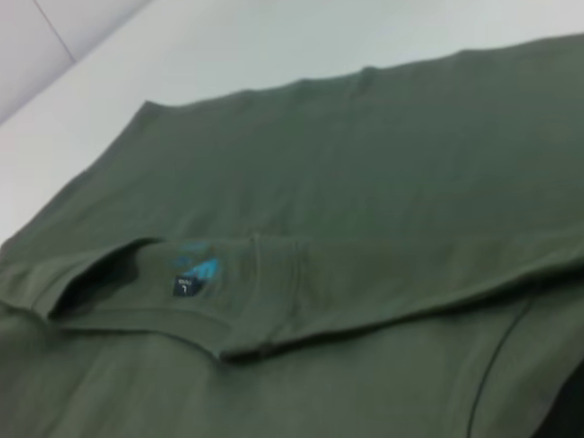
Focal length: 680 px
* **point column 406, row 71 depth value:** 22.0 in
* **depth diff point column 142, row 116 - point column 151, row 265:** 10.2 in
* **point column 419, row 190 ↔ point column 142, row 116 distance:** 15.8 in
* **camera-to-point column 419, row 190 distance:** 16.5 in
